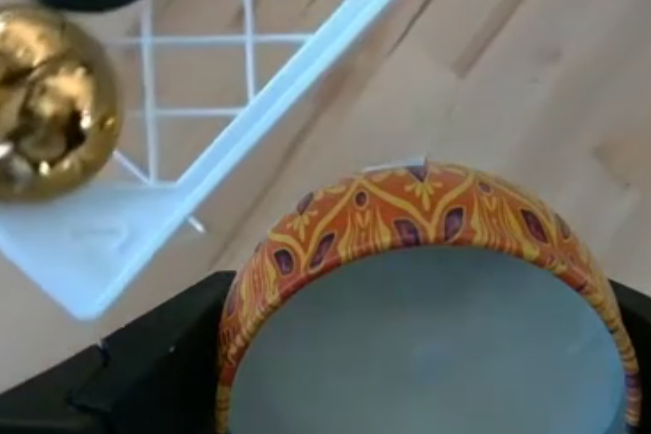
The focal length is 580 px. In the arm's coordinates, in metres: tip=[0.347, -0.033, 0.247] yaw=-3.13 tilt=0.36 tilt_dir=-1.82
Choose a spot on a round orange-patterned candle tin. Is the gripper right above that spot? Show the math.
Round orange-patterned candle tin: pixel (429, 386)
Going straight down, the gripper lands at: (410, 298)
Error right in the image ~ 0.000 m
Error up in the image ~ -0.010 m
Image right, in the arm's axes = (cos(yaw), sin(yaw)) = (cos(-3.13), sin(-3.13)) = (-1.000, -0.012)
Image up, in the arm's axes = (-sin(yaw), cos(yaw)) = (0.012, -1.000)
Move = error right * image right + error up * image up = 0.000 * (-1.000, -0.012) + (-0.010) * (0.012, -1.000) = (0.000, 0.010) m
Target = tip + move = (0.347, -0.033) + (0.000, 0.010) = (0.347, -0.023) m
Distance to move = sqrt(0.000**2 + 0.010**2) = 0.010 m
Lined up (within 0.02 m)? 0.010 < 0.02, so yes
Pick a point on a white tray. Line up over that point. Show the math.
White tray: pixel (80, 242)
Going straight down, the gripper lands at: (410, 298)
Error right in the image ~ -0.096 m
Error up in the image ~ 0.004 m
Image right, in the arm's axes = (cos(yaw), sin(yaw)) = (cos(-3.13), sin(-3.13)) = (-1.000, -0.012)
Image up, in the arm's axes = (-sin(yaw), cos(yaw)) = (0.012, -1.000)
Move = error right * image right + error up * image up = -0.096 * (-1.000, -0.012) + 0.004 * (0.012, -1.000) = (0.096, -0.003) m
Target = tip + move = (0.347, -0.033) + (0.096, -0.003) = (0.443, -0.036) m
Distance to move = sqrt(0.096**2 + (-0.003)**2) = 0.096 m
Lined up before moving (within 0.02 m)? 0.096 >= 0.02, so no
